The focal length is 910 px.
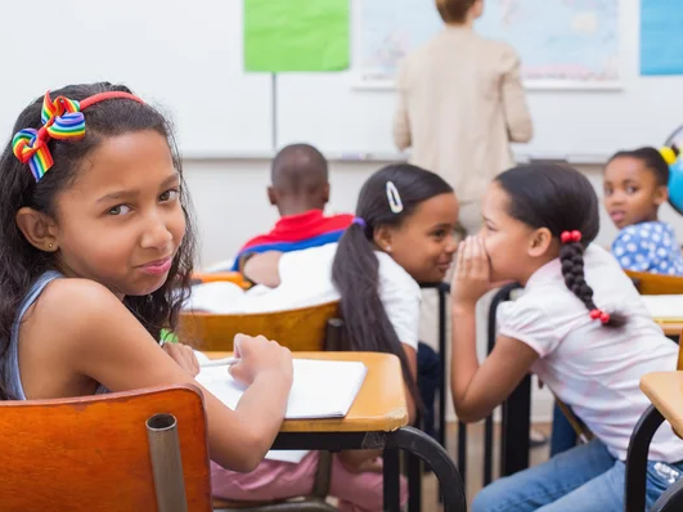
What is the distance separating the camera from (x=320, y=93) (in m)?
4.27

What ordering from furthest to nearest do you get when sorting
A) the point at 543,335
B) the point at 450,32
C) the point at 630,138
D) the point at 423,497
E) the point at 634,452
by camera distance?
the point at 630,138
the point at 450,32
the point at 423,497
the point at 543,335
the point at 634,452

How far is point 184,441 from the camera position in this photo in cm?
85

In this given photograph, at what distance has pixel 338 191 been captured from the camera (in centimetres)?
436

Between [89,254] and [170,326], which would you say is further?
[170,326]

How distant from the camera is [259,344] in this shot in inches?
49.5

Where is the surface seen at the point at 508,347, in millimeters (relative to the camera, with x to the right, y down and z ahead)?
(294, 162, 1616)

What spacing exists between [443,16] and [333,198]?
112 cm

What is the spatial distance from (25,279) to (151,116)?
0.25 metres

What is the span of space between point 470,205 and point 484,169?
0.16 metres

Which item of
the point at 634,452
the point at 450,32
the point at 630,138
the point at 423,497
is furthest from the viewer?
the point at 630,138

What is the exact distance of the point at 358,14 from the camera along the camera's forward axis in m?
4.21

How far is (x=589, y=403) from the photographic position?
164cm

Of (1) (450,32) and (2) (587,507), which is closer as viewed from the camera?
(2) (587,507)

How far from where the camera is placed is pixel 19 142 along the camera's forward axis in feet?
3.53

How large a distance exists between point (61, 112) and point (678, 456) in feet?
3.59

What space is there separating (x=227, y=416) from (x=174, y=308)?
1.26ft

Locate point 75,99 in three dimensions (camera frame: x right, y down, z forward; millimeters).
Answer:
(-323, -190, 1106)

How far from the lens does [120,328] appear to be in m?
0.99

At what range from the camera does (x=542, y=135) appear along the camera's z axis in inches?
168

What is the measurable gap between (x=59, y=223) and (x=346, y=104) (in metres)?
3.26

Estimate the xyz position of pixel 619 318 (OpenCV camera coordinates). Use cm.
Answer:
(48, 11, 160)

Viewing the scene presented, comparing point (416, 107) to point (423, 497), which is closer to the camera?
point (423, 497)
